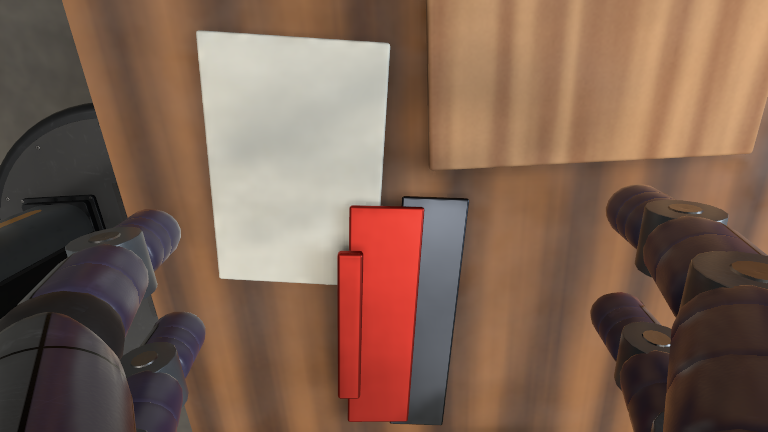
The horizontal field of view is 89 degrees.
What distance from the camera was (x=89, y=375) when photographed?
6.1cm

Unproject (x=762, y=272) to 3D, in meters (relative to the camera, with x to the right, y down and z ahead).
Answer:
(0.072, 0.011, 0.075)

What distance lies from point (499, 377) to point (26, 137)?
0.904m

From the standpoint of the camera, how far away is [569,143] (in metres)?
0.191

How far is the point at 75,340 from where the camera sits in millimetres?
68

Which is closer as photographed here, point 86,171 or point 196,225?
point 196,225

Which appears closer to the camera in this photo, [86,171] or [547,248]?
[547,248]

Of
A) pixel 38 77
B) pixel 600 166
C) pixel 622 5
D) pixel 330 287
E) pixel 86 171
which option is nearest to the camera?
pixel 622 5

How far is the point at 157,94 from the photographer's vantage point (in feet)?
0.629

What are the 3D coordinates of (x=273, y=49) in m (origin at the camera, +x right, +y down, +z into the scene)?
(-0.051, -0.077, 0.182)

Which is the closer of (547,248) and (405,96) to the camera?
(405,96)

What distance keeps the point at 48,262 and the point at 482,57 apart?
78.9cm

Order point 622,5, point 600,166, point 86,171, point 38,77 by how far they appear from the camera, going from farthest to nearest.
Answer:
point 38,77
point 86,171
point 600,166
point 622,5

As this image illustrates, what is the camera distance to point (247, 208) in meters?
0.209

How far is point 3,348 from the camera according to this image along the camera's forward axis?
6.5 cm

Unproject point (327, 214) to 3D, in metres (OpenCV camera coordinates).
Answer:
(-0.030, -0.001, 0.210)

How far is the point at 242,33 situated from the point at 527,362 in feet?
0.804

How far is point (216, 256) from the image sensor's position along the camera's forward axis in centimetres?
22.2

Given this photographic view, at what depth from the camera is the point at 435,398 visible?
25.3 centimetres

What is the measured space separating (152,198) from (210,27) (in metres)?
0.094

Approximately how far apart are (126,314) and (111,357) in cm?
2.6

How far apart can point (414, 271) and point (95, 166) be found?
2.530ft

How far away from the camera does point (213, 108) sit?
19.1cm
